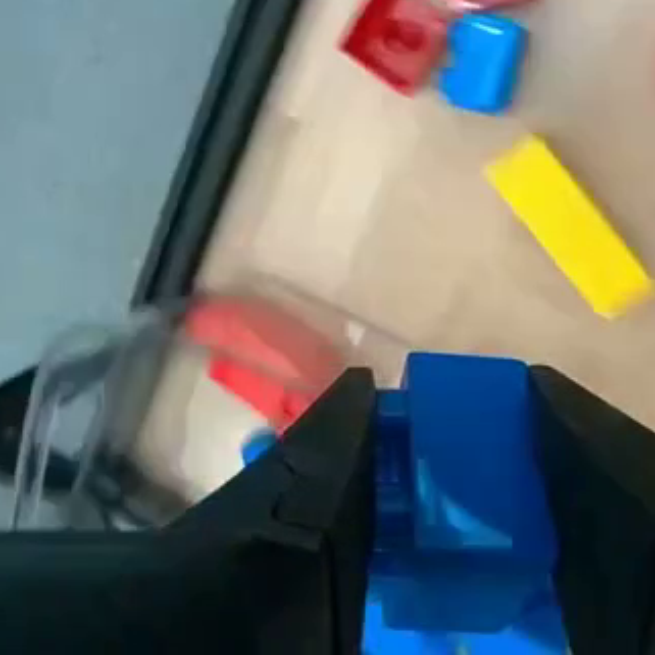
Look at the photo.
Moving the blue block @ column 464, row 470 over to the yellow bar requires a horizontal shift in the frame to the right.
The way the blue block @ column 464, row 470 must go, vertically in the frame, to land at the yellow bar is up.
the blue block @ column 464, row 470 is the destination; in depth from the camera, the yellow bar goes closer
